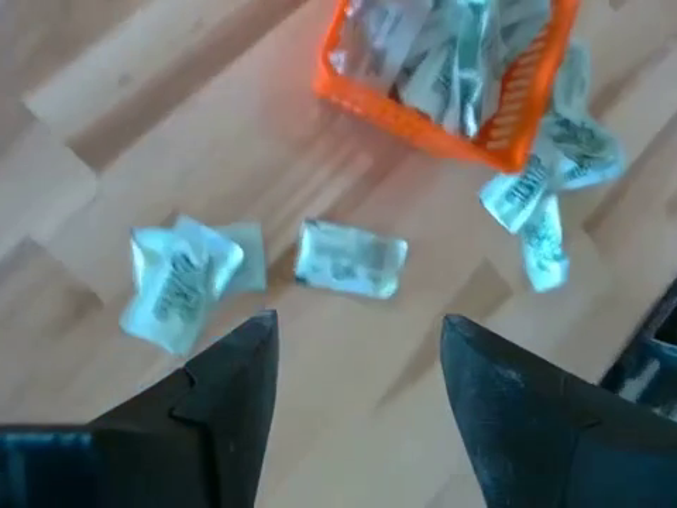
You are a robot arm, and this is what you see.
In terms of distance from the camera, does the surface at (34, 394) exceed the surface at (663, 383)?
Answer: No
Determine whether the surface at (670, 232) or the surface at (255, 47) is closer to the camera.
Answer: The surface at (255, 47)
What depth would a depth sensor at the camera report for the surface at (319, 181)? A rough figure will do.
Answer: 25 cm
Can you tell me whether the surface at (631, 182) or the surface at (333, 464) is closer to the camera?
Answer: The surface at (333, 464)
